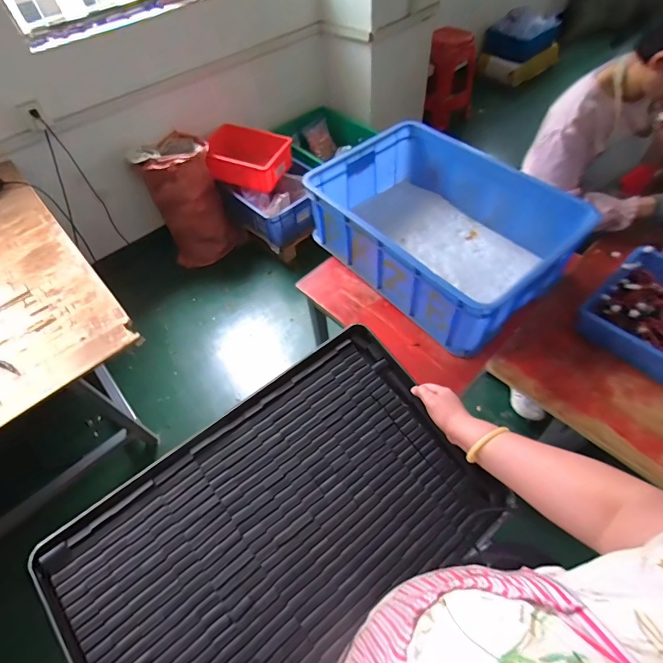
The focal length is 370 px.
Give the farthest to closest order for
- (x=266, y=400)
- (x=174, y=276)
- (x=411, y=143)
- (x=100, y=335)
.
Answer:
(x=174, y=276), (x=411, y=143), (x=100, y=335), (x=266, y=400)

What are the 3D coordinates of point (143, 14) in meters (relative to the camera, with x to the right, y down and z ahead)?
(-0.763, -1.288, 1.518)

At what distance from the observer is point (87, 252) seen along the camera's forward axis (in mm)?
1603

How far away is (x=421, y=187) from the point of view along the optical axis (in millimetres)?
1148

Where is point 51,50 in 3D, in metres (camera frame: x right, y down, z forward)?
(-1.048, -1.052, 1.399)

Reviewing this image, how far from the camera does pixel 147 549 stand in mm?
519

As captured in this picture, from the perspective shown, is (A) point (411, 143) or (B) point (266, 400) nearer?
(B) point (266, 400)

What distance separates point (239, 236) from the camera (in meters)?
2.033

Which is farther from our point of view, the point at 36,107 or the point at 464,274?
the point at 36,107

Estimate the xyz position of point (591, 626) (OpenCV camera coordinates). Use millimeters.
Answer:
(147, 166, 211)

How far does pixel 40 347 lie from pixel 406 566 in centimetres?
100.0

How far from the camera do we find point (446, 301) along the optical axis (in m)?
0.778

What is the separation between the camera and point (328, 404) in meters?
0.621

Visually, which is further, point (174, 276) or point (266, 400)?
point (174, 276)

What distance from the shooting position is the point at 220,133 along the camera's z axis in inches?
76.55

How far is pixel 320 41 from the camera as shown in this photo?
2.061m

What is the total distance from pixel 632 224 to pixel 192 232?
5.843 feet

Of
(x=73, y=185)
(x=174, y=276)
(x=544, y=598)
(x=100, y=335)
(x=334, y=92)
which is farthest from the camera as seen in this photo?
(x=334, y=92)

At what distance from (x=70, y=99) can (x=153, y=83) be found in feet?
1.145

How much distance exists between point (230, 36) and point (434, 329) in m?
1.794

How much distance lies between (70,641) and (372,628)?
392 mm

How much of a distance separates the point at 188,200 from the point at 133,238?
0.329m

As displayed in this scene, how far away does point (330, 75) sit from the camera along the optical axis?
217.6cm
